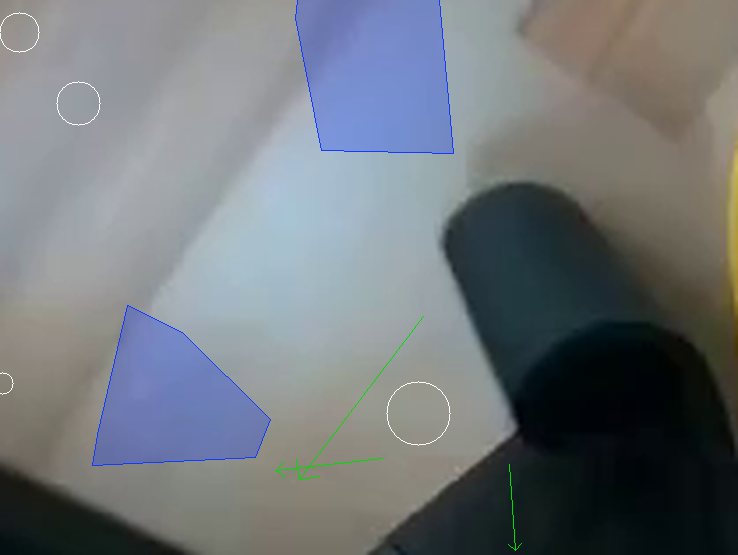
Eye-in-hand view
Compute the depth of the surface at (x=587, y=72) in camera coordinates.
0.095 m
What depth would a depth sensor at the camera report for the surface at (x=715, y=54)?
0.090 m
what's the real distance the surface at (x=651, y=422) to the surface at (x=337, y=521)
0.054 m
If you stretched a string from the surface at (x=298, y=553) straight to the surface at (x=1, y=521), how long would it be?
0.034 m
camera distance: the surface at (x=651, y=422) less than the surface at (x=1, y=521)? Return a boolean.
true
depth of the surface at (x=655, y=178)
0.099 m
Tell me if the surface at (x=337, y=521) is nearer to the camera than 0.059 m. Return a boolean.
false
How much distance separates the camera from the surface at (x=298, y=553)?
0.147 m
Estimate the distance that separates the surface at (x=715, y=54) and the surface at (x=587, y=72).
0.011 m
